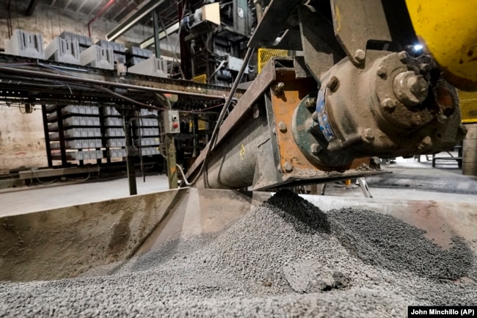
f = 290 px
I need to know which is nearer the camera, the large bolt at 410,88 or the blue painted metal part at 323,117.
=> The large bolt is closest.
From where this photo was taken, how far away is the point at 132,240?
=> I'd say 1.58 meters.
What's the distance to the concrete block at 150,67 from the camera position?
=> Roughly 2.63 meters.
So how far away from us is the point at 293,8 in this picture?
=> The depth is 0.93 meters.
